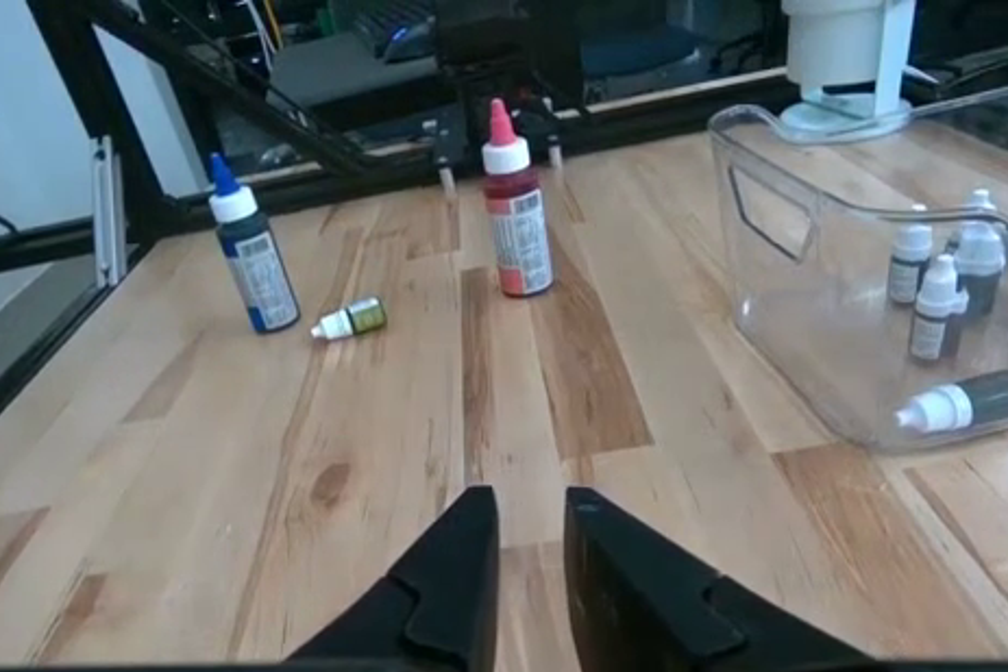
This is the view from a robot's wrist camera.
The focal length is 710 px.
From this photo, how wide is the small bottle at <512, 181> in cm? 3.5 cm
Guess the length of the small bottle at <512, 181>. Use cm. 12.1 cm
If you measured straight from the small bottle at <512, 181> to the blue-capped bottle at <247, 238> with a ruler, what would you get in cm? 17.6 cm
